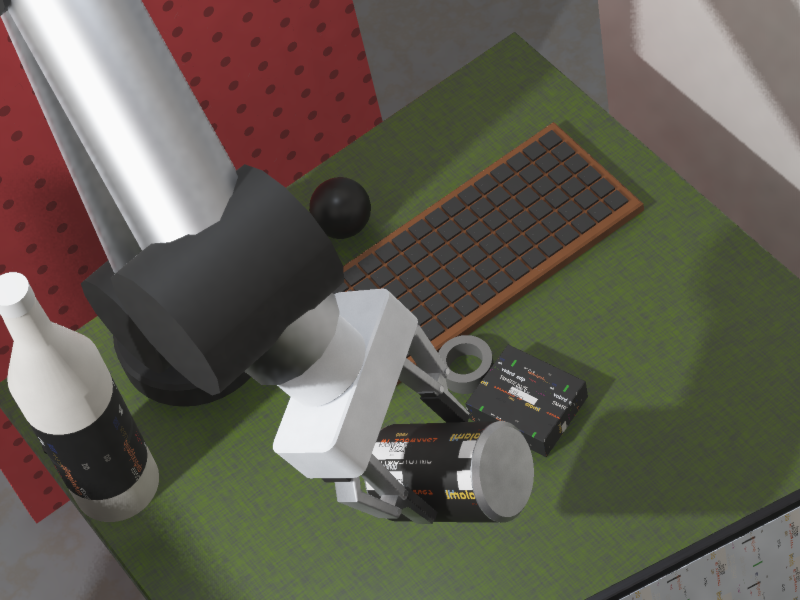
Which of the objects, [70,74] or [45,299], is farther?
[45,299]

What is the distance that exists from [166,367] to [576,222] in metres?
0.39

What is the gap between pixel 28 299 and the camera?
58.14 inches

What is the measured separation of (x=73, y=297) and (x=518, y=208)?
0.76m

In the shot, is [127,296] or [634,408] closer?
[127,296]

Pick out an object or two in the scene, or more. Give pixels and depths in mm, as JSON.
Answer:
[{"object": "can", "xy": [460, 468], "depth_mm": 1426}, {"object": "box", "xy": [528, 398], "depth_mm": 1676}]

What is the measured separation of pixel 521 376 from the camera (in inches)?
66.50

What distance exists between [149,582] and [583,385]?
0.40 meters

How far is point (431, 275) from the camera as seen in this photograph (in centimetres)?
177.8

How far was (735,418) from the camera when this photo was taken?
1.67 m

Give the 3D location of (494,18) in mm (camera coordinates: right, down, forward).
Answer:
(143, -425, 2992)

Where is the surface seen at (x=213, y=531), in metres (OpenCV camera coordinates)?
(-0.158, 0.196, 1.681)

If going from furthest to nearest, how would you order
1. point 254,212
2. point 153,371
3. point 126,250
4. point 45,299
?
point 45,299
point 153,371
point 126,250
point 254,212

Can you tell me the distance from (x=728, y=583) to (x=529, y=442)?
289mm

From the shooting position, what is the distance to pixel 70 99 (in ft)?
4.24

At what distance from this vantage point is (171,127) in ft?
4.20

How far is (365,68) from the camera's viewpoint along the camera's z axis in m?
2.43

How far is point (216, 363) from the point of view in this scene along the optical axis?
1266 millimetres
